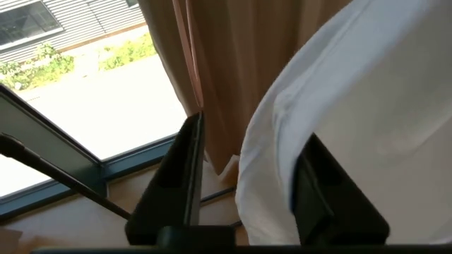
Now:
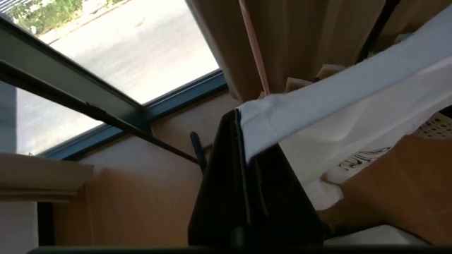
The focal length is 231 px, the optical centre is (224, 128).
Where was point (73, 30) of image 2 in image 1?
[59, 90]
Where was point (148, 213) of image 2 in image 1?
out of view
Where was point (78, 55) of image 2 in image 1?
[60, 115]
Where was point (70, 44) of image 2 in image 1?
[54, 103]
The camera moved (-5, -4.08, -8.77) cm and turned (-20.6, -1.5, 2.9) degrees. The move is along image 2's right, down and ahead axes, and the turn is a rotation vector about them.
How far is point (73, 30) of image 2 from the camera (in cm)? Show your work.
Match in image 1: (59, 90)
Lens distortion: small
Without the rotation = (59, 90) rotated by (20.6, 1.5, -2.9) degrees = (43, 7)
Parallax in x = 43 - 73 = -30 px
Pixels from centre = 43 - 224 = -181 px
Depth = (focal length * move right - pixels from centre * move ahead) / parallax = (231 * (-5) - (-181) * (-8.77)) / (-30) = (-1155 - 1587.37) / (-30) = -2742.37 / (-30) = 91.4 cm
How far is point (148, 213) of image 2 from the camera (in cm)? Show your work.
Match in image 1: out of view, so can't triangulate
Depth: about 99.9 cm
